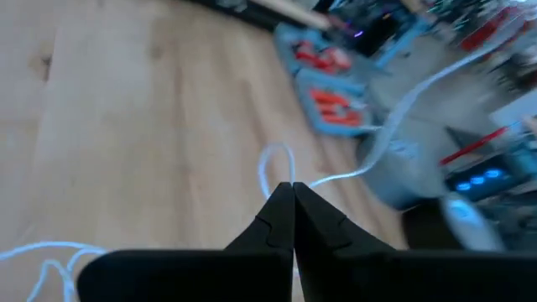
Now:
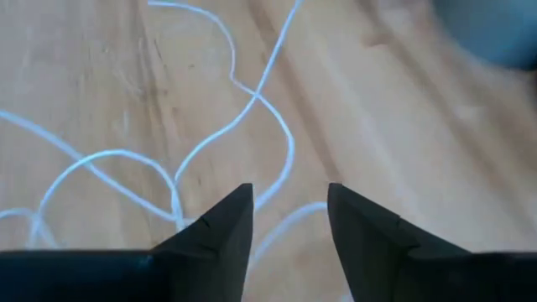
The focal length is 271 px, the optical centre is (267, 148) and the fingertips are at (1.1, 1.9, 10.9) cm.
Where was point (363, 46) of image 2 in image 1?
[315, 170]
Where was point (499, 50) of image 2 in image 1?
[386, 194]
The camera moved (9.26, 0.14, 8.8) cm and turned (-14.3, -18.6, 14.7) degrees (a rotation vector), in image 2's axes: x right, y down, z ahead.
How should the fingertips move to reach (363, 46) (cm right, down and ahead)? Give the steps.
Match in image 1: (315, 170)
Lens distortion: small
Corrected for the turn = (315, 170) rotated by (14.3, 18.6, -14.7) degrees = (412, 73)
Disparity in x = 412 - 363 = 49 px
Pixels from centre = 412 - 267 = 145 px
Depth = (focal length · move right - pixels from centre · move ahead) / disparity = (271 · 9.26 - 145 · 8.8) / 49 = (2509.46 - 1276) / 49 = 1233.46 / 49 = 25.2 cm
Right of the camera = (x - centre x) · depth / focal length = (363 - 267) · 25.2 / 271 = 8.9 cm
Down from the camera = (y - centre y) · depth / focal length = (46 - 148) · 25.2 / 271 = -9.5 cm
From the fingertips = (right, down, depth) - fingertips = (8.9, -9.5, 25.2) - (1.1, 1.9, 10.9) = (7.8, -11.4, 14.3) cm
Would the fingertips close on that exact spot? no
